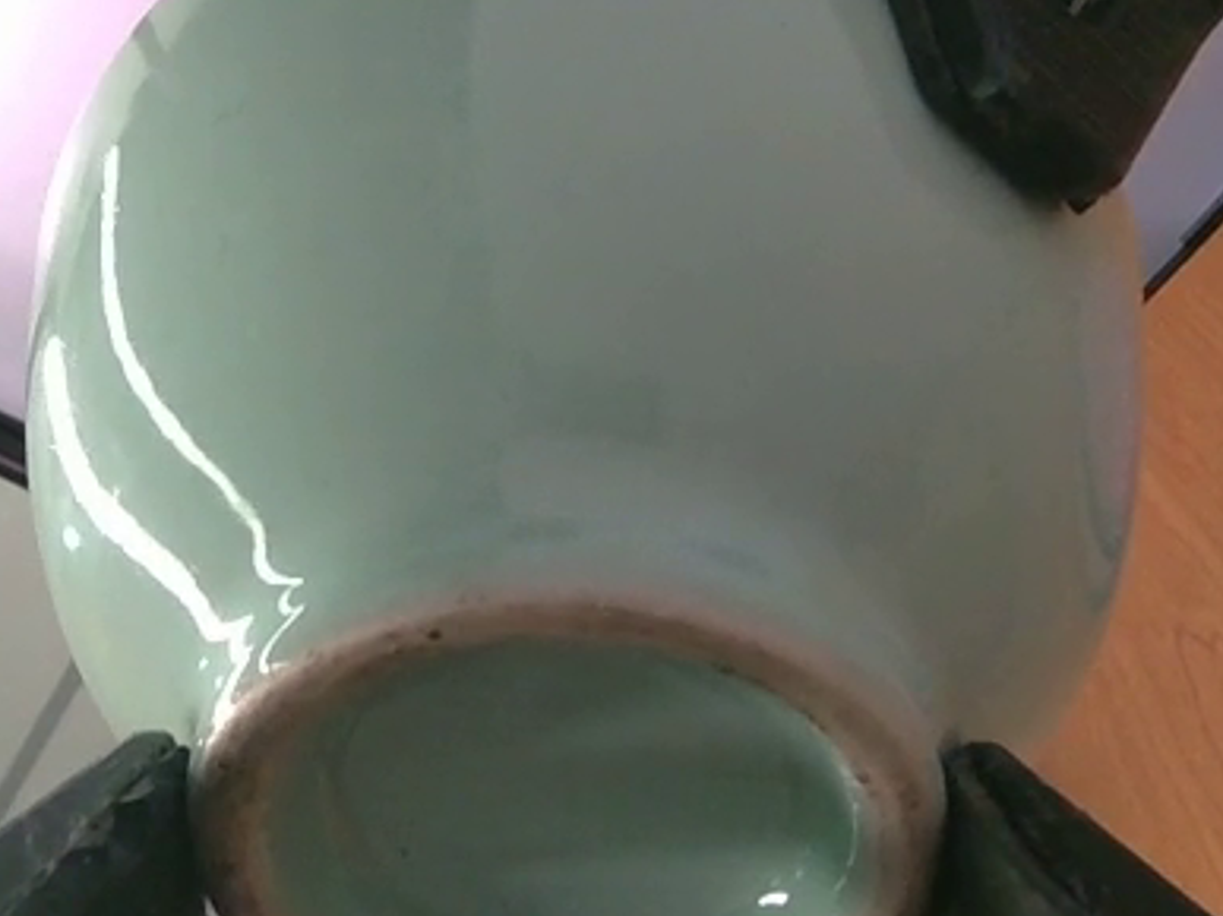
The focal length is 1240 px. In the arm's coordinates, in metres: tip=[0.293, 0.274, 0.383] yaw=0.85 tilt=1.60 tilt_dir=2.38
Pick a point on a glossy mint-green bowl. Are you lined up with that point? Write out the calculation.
Glossy mint-green bowl: pixel (576, 434)
Going straight down, the gripper lands at: (570, 778)
Offset right in the picture ≈ 0.025 m
Offset up in the picture ≈ 0.000 m
Picture right, in the arm's axes = (cos(yaw), sin(yaw)) = (cos(0.85), sin(0.85)) = (0.660, 0.751)
Picture up, in the arm's axes = (-sin(yaw), cos(yaw)) = (-0.751, 0.660)
Move = offset right × picture right + offset up × picture up = 0.025 × (0.660, 0.751) + 0.000 × (-0.751, 0.660) = (0.017, 0.019) m
Target = tip + move = (0.293, 0.274) + (0.017, 0.019) = (0.310, 0.293) m
Length of the move = √(0.017² + 0.019²) = 0.025 m
Lined up (within 0.02 m)? 0.025 ≥ 0.02, so no
